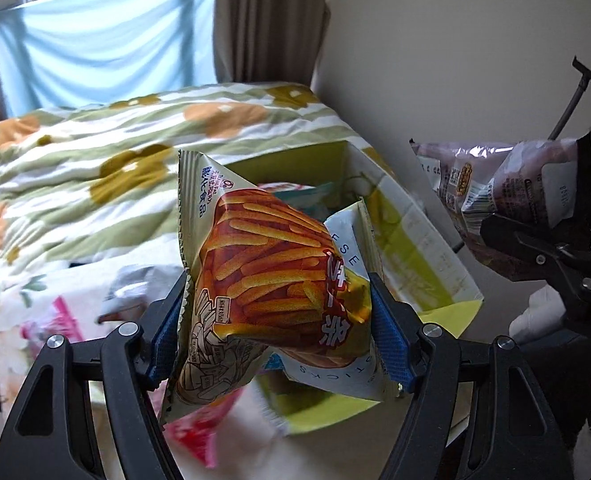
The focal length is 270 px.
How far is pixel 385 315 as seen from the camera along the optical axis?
3.31 inches

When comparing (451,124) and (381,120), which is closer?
(451,124)

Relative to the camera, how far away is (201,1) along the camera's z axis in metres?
0.885

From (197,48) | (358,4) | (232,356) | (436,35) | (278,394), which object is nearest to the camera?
(232,356)

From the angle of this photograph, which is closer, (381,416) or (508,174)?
(508,174)

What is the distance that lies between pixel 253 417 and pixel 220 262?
0.279 meters

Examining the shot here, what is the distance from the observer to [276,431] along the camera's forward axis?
0.850 feet

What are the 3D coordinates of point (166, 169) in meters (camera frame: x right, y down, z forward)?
(-0.371, -0.196, 0.706)

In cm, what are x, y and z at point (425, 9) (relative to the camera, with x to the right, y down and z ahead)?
(44.9, -73.1, 57.9)

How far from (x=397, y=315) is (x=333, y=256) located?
0.029m

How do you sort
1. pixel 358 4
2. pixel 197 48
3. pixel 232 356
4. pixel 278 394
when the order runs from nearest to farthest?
pixel 232 356, pixel 278 394, pixel 358 4, pixel 197 48

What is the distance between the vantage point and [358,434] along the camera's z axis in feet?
0.863

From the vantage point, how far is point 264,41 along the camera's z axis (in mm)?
1081

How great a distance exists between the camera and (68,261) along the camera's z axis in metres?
0.501

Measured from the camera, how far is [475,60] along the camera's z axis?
1.759 ft

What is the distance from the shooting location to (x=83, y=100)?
3.159ft

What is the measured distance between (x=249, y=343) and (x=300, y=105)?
43.85 inches

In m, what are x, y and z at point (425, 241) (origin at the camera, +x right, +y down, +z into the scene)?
(0.160, 0.005, 0.313)

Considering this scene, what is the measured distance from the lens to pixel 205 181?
0.305ft

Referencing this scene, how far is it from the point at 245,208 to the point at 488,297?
0.976 meters

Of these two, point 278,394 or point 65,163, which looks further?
point 65,163

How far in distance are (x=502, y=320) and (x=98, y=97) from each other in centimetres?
201.5

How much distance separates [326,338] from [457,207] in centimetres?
9.5
